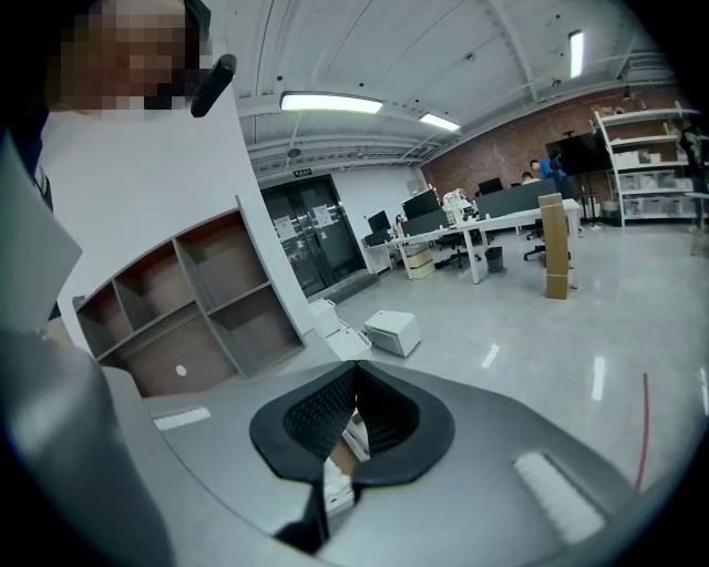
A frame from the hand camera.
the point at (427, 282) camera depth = 258 cm
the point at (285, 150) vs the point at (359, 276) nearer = the point at (285, 150)
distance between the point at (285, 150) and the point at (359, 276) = 285 cm
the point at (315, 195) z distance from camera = 349 cm
